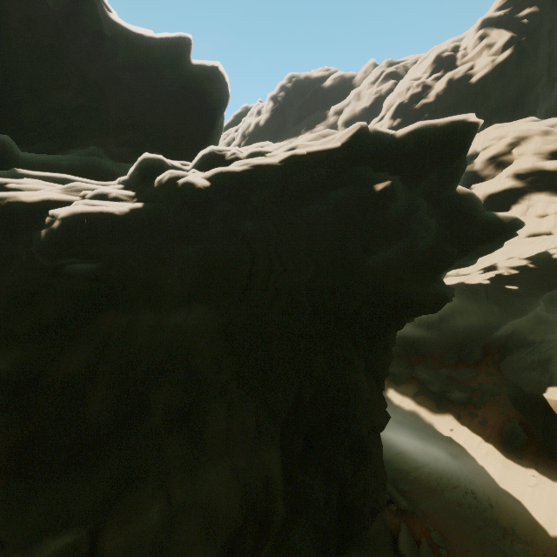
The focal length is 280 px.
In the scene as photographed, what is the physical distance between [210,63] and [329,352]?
41.2 meters

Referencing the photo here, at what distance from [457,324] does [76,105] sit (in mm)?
42816

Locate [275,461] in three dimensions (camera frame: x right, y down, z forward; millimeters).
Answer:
(-87, 5262, 8000)

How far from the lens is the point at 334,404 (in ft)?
31.5

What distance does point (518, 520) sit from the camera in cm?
1406

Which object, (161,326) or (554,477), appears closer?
(161,326)

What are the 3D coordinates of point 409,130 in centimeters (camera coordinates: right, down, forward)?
(473, -536, 1006)

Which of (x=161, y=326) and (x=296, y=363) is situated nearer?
(x=161, y=326)

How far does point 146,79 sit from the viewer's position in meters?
32.4

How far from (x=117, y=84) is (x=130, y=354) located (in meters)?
35.2

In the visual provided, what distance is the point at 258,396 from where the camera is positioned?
921cm

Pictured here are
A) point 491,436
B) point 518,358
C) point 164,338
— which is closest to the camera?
point 164,338

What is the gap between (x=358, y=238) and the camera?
932cm

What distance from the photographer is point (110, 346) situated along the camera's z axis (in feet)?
26.7

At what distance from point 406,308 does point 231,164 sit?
8422mm

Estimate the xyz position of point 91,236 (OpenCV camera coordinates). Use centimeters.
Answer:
(-536, -121, 799)

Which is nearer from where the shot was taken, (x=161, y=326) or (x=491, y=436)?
(x=161, y=326)

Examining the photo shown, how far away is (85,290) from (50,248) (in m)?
1.51

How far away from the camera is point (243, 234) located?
36.0 feet

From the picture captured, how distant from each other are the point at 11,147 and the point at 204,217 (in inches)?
639

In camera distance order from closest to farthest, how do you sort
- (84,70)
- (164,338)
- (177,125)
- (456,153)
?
(164,338) < (456,153) < (84,70) < (177,125)

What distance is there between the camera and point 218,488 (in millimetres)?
6875

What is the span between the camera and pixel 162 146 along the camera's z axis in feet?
116
